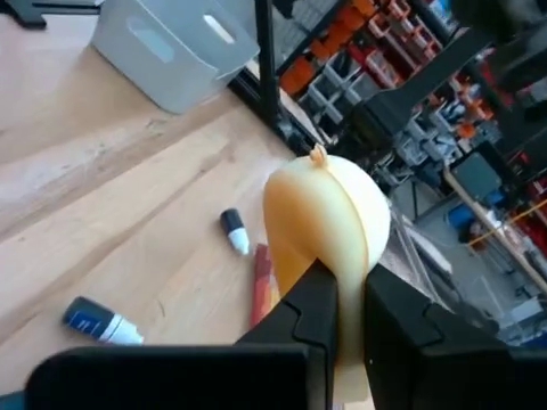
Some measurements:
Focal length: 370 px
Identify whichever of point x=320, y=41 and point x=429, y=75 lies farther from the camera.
point x=320, y=41
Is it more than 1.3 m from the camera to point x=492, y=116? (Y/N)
Y
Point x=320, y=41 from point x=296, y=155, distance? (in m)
2.05
